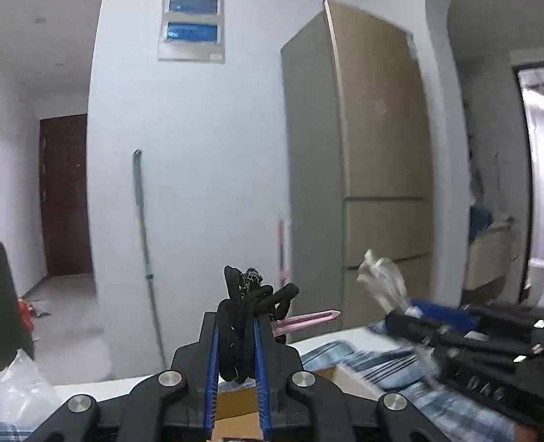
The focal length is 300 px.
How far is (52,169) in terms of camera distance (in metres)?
3.041

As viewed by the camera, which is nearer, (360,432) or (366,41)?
(360,432)

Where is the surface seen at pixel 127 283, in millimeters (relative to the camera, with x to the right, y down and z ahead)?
(-634, 272, 1191)

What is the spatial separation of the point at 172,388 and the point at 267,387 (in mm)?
27

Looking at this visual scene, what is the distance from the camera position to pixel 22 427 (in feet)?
0.477

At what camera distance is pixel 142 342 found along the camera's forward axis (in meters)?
1.229

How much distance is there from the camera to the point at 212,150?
4.330ft

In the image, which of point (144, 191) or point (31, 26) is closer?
point (144, 191)

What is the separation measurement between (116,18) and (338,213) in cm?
138.2

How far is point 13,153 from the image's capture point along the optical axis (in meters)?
2.221

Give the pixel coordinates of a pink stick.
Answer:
(307, 319)

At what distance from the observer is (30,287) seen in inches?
98.12

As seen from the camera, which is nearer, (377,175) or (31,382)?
(31,382)

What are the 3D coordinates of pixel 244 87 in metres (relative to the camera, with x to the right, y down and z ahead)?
(-0.121, -0.657, 1.356)

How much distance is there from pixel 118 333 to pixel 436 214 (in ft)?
5.655

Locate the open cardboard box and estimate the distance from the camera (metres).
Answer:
(236, 407), 0.276 metres

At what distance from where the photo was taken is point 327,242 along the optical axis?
1.172 m

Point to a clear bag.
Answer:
(13, 392)

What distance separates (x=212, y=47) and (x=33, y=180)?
310.5 cm

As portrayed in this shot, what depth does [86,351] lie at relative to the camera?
1.588 m
